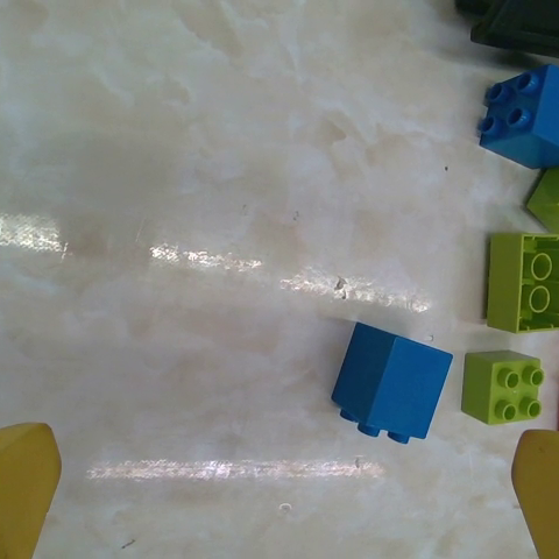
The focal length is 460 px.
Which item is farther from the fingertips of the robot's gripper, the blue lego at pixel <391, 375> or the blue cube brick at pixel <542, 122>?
the blue cube brick
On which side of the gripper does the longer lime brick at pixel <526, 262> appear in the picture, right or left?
right
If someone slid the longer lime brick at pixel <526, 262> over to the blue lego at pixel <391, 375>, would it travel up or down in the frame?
down
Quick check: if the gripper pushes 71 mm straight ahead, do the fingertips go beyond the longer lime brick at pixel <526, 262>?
no
